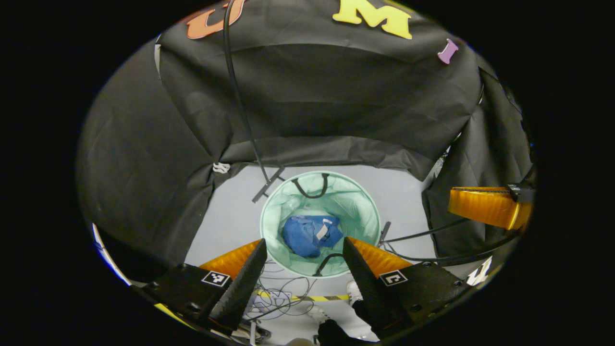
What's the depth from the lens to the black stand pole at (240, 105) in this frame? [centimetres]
It's about 48.5 cm away.

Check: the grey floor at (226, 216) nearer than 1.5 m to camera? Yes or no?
Yes.

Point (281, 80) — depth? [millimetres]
Roughly 538 mm.

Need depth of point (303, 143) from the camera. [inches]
Depth: 36.2 in.

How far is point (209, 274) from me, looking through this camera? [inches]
2.5 in or so.

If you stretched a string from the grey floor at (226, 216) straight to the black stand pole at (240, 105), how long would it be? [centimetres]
I'd say 87.5 cm.

